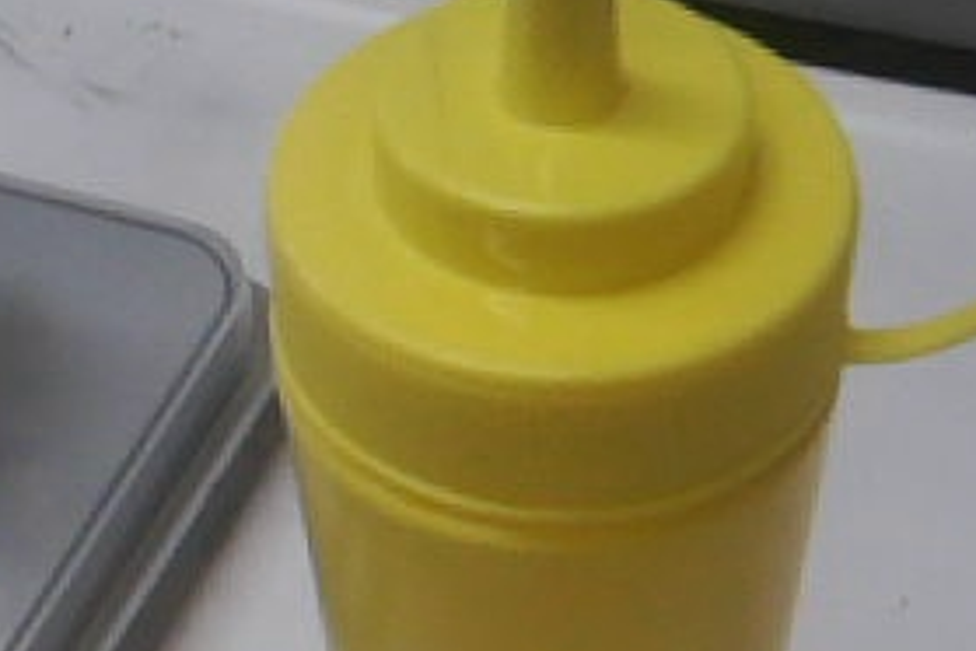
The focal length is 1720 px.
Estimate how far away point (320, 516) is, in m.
0.192
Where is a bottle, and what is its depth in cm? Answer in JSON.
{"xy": [568, 208], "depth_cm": 15.8}
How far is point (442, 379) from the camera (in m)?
0.162
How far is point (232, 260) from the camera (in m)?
0.358
